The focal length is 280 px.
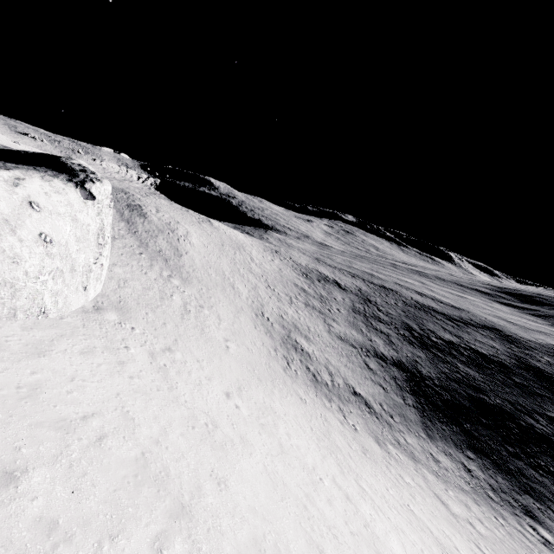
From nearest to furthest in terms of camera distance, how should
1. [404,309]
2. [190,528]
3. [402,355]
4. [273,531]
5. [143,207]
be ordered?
[190,528] → [273,531] → [143,207] → [402,355] → [404,309]

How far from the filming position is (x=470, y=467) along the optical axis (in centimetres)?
2945

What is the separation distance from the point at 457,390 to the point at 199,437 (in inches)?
1737

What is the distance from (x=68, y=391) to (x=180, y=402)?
5.23 meters

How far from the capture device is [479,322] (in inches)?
2950

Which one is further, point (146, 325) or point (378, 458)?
point (378, 458)

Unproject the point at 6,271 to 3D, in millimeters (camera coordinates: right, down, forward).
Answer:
(-10719, -223, 10977)

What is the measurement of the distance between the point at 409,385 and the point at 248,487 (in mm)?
36522

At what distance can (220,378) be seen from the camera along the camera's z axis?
1978 centimetres

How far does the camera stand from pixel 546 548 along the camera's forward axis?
875 inches

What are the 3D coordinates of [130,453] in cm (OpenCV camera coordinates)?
(-465, 558, 877)

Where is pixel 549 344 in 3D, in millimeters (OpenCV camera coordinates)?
(67814, 16927, 69000)

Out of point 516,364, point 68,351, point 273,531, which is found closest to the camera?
point 273,531

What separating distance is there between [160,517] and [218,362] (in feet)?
48.3

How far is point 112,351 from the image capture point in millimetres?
14094

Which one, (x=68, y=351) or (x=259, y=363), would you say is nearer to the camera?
(x=68, y=351)

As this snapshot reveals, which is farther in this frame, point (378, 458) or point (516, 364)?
point (516, 364)

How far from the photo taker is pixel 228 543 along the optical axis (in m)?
7.83

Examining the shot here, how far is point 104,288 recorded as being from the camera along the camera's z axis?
66.2 ft

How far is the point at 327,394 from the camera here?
30578 millimetres

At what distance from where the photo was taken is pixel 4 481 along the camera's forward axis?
596cm

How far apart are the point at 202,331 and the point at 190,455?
49.2 ft

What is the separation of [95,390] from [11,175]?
419 inches
